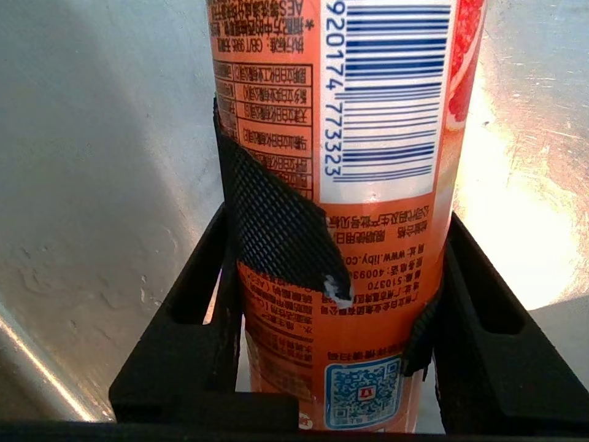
the point at column 394, row 393 depth - 9.5 cm
the point at column 297, row 97 observed depth - 6.9 cm
spatial distance the point at column 509, row 205 to the bottle located at column 377, row 245 - 7.3 cm
depth to the bottle located at column 377, row 245 - 7.8 cm
camera-to-point at column 27, row 137 distance - 11.5 cm
farthest of the point at column 23, row 283 and the point at column 434, row 25 - the point at column 23, row 283
measured depth of the point at column 509, row 205 - 12.7 cm
estimated depth of the point at column 538, row 293 - 14.2 cm
